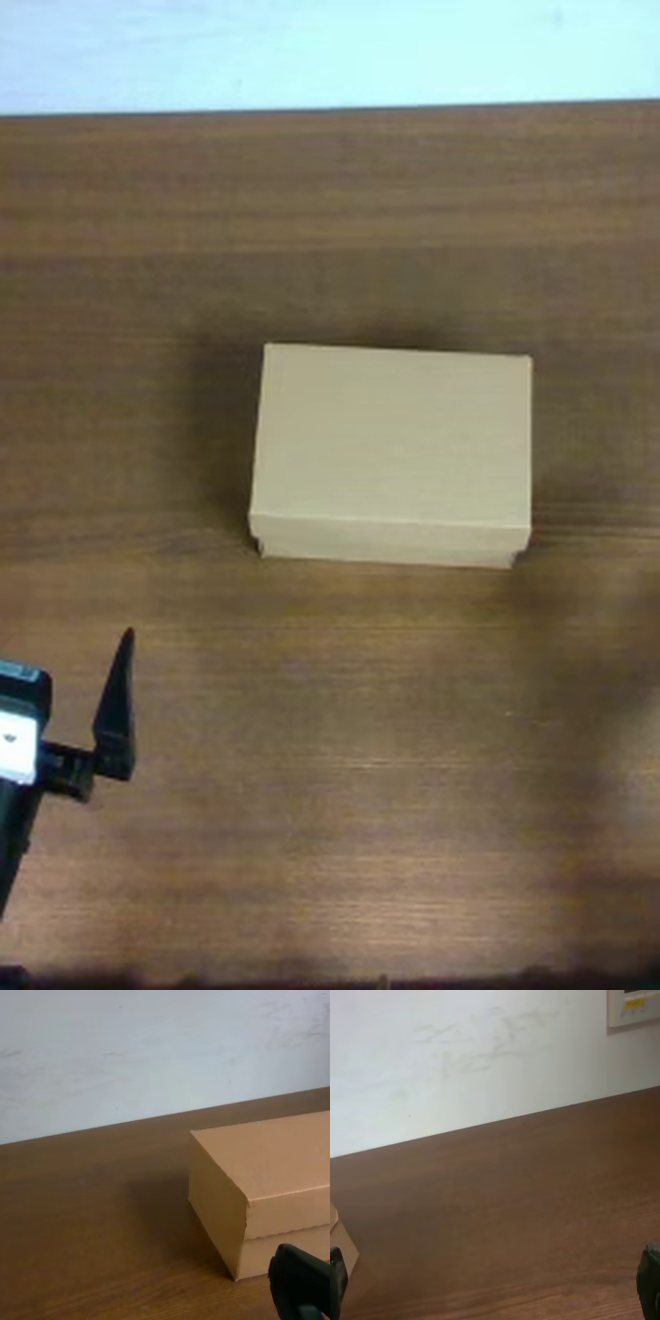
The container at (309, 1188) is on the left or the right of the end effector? right
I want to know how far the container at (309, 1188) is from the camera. 24.0 centimetres
